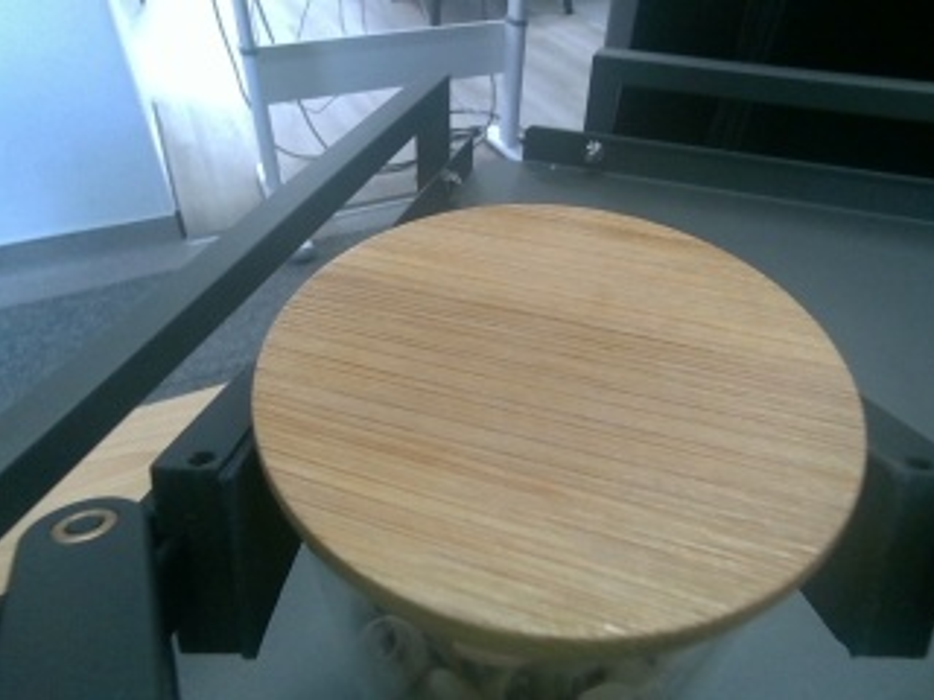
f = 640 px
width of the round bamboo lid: 5.4 centimeters
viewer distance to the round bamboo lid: 5.6 centimeters
